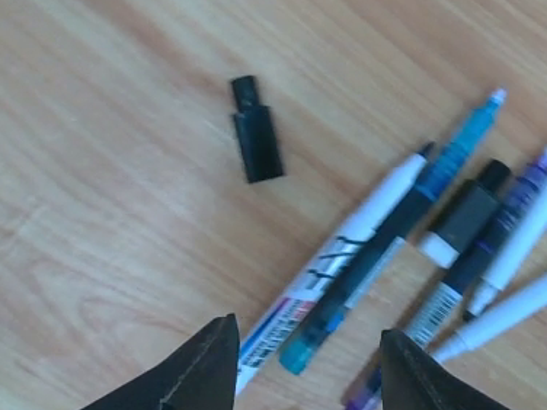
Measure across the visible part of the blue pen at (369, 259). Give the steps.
True size: about 12.0 cm
Edge pixels: (285, 368), (502, 90)
Size in pixels = sqrt((502 - 285)^2 + (368 - 90)^2) = 353 px
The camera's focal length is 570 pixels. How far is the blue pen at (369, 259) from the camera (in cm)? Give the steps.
Distance = focal length * true size / size in pixels = 570 * 12.0 / 353 = 19.4 cm
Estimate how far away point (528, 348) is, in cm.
21.3
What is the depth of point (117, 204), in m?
0.19
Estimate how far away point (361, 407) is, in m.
0.20
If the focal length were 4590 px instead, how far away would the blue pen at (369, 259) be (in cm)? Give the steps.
Distance = focal length * true size / size in pixels = 4590 * 12.0 / 353 = 156.0 cm
